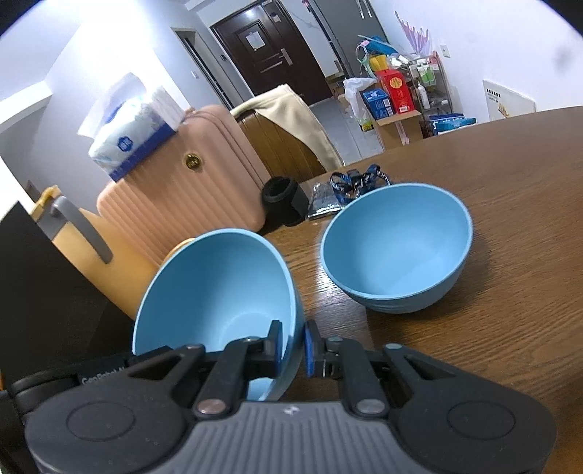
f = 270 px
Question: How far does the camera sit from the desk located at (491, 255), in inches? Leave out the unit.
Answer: 9.6

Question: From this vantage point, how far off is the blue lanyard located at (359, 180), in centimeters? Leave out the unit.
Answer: 42.4

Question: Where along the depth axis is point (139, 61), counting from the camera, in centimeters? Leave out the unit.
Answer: 172.4

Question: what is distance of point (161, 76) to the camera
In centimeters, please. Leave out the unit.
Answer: 188.6

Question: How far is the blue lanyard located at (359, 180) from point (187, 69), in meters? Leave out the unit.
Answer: 3.002

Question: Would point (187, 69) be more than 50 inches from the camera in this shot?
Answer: Yes.

